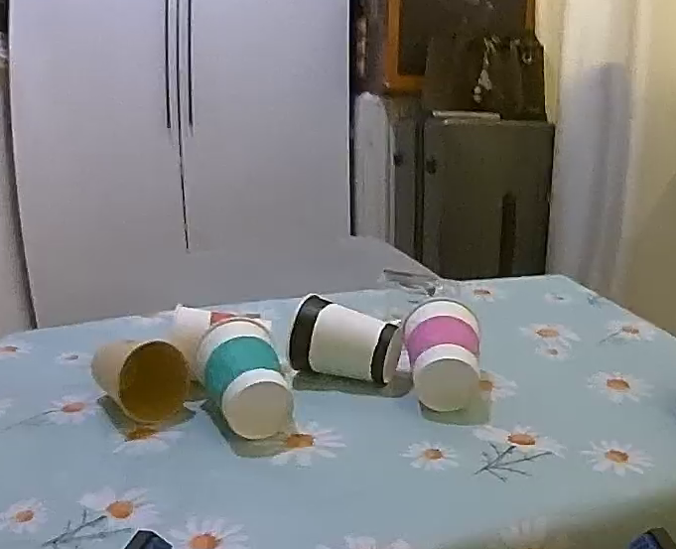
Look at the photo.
Question: In three-dimensional space, how far apart are the spot at pixel 554,39 and the table at 360,532?
Answer: roughly 1.45 m

Question: Work out how far the table at 360,532 is from the camera's viewpoint.
Answer: roughly 0.35 m

Question: Which one's nearer, the spot at pixel 555,72 or the spot at pixel 603,28?
Answer: the spot at pixel 603,28

